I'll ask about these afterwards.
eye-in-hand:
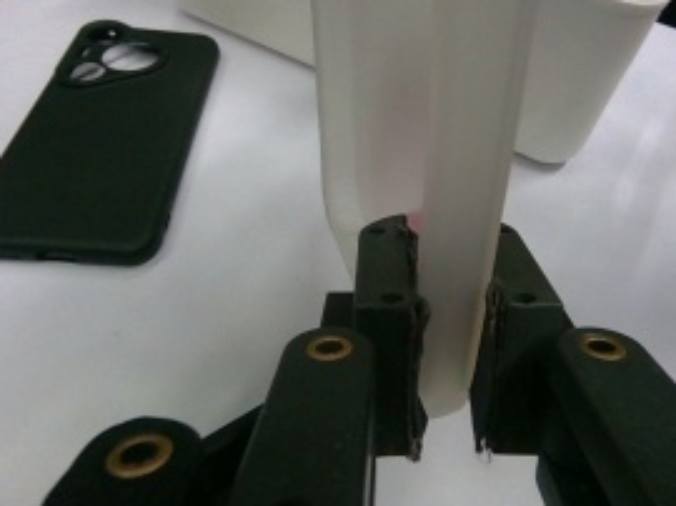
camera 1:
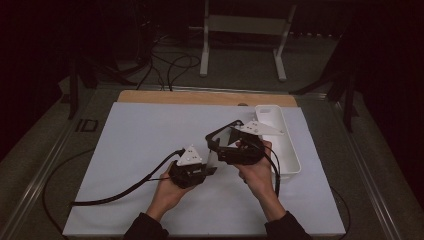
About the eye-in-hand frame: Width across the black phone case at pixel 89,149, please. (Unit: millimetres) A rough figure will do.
77mm
